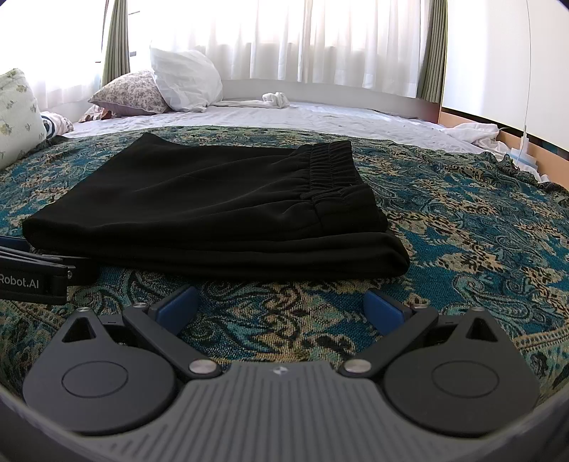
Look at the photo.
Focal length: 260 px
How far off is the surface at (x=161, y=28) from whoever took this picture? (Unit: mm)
roughly 1342 millimeters

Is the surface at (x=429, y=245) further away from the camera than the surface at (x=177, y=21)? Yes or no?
no

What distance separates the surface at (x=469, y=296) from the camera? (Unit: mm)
roughly 151 millimeters

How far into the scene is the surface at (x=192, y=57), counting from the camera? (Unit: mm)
roughly 1089 millimeters

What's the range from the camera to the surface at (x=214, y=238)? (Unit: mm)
roughly 173 millimeters

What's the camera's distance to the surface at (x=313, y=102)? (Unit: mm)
roughly 1595 millimeters

